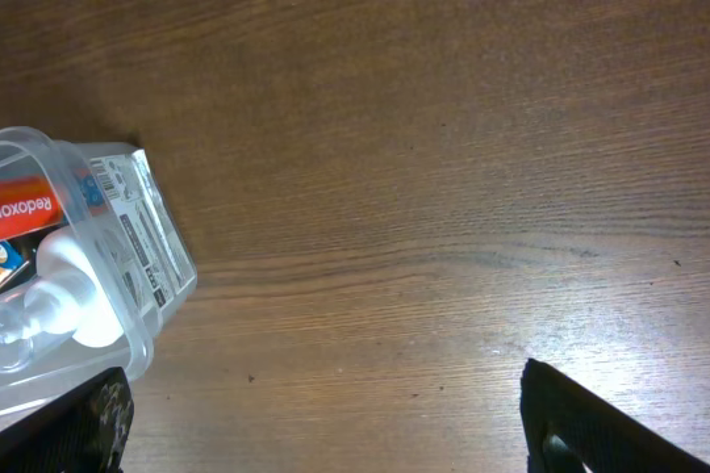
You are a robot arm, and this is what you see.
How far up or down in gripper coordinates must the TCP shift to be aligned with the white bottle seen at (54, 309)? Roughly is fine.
The gripper's vertical error to the white bottle seen at (54, 309), expressed in its own frame, is 3 centimeters down.
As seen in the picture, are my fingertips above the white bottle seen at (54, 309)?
No.
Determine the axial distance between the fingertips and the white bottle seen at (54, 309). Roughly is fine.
8 centimeters.
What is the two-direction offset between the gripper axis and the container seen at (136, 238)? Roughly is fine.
The in-plane displacement from the gripper axis to the container seen at (136, 238) amounts to 10 centimeters left and 3 centimeters down.
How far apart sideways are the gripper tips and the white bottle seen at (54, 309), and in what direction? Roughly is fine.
For the white bottle seen at (54, 309): 11 centimeters left.
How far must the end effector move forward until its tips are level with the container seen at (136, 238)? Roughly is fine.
Approx. 14 centimeters.
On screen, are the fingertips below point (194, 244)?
Yes.
